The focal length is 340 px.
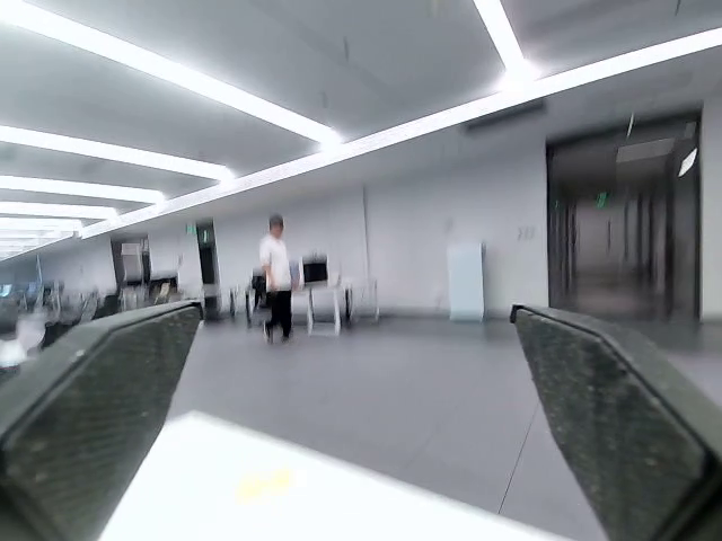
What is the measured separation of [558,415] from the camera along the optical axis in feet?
0.244

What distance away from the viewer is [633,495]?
0.181 feet

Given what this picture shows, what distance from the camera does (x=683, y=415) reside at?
0.159 feet

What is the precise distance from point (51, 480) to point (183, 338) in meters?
0.039

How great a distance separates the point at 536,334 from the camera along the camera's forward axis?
82mm

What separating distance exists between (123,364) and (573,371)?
8.8 cm

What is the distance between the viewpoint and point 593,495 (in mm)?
65

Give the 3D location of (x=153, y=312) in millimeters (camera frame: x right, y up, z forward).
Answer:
(-45, -5, 76)

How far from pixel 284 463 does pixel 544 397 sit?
0.587 metres

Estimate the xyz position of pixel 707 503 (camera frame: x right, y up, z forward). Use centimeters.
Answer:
(4.6, -2.8, 4.4)

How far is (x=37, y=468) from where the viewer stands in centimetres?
4.8

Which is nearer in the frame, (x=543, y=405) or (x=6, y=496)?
(x=6, y=496)

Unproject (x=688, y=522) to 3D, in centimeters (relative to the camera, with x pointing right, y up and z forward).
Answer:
(4.6, -3.3, 4.6)

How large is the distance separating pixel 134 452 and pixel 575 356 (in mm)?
91

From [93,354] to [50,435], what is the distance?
0.044ft

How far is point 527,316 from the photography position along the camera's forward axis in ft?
0.281

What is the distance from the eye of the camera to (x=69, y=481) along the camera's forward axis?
2.09 inches

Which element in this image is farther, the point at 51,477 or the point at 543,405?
the point at 543,405

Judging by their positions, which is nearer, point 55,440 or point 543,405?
point 55,440

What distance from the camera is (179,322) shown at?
83 millimetres

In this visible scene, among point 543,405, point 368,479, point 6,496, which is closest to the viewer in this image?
point 6,496

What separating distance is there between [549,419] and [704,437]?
1.39 inches

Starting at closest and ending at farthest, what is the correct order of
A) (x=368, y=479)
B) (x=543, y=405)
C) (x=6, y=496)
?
(x=6, y=496) → (x=543, y=405) → (x=368, y=479)
